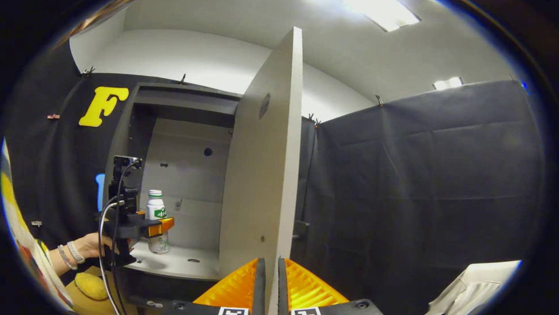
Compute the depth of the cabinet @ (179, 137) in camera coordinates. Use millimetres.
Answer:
about 660 mm
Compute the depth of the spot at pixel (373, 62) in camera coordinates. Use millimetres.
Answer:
about 1740 mm
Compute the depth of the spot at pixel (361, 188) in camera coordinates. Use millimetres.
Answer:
about 926 mm
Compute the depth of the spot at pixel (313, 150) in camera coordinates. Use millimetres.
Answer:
about 1323 mm
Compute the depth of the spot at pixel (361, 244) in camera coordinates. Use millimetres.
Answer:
about 795 mm
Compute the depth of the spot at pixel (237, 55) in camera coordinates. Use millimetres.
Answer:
about 1488 mm
